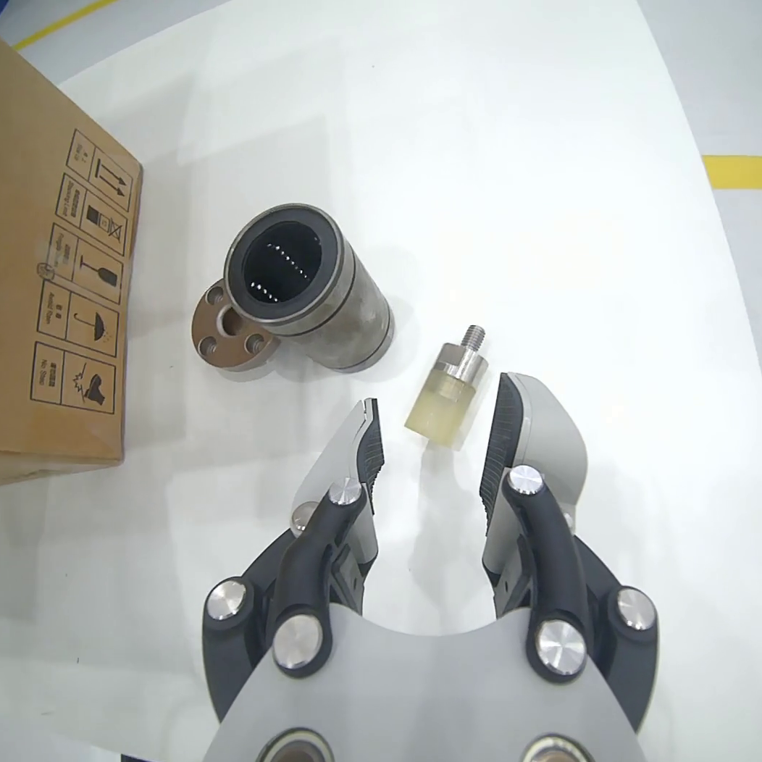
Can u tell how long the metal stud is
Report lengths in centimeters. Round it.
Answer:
6 centimeters
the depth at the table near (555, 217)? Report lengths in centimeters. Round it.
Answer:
20 centimeters
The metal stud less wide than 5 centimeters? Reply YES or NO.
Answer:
YES
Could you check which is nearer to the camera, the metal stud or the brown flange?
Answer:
The metal stud
